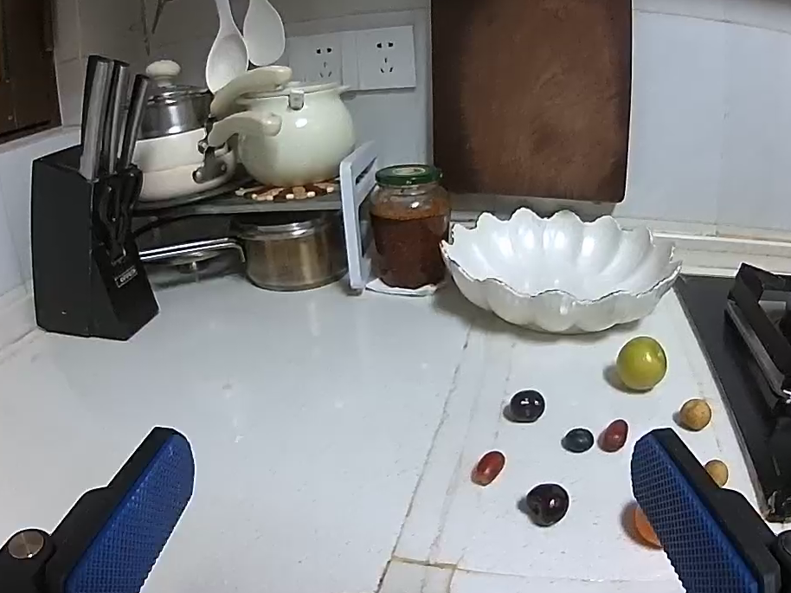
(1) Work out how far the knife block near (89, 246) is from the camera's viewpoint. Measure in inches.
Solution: About 20.6in
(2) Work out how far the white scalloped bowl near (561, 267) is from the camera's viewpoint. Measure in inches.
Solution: About 27.5in
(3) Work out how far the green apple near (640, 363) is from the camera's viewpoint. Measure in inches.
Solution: About 17.1in
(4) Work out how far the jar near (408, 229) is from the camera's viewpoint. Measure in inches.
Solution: About 25.2in
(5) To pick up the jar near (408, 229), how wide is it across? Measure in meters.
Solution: About 0.095m
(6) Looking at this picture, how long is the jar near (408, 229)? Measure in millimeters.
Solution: About 158mm
